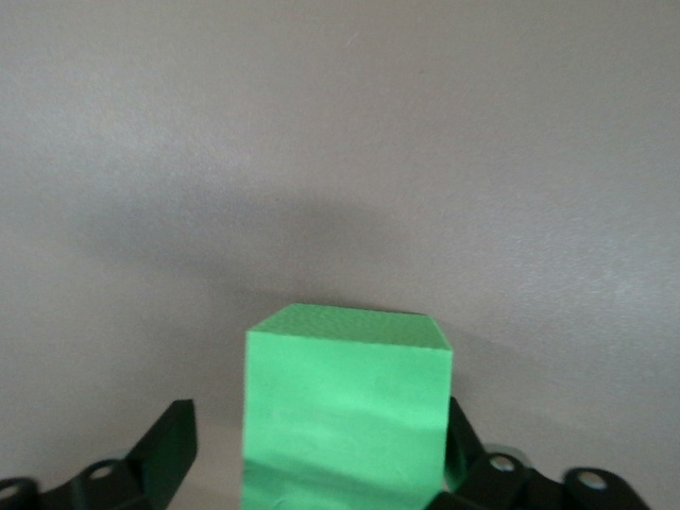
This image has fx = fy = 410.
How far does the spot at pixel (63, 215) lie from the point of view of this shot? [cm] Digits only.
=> 19.2
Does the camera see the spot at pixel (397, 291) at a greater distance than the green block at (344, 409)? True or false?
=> true
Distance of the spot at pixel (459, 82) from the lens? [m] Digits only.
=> 0.169
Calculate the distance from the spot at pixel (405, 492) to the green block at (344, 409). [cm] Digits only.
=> 2.9
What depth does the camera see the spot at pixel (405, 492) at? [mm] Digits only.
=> 115
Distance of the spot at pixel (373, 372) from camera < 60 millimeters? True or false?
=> false
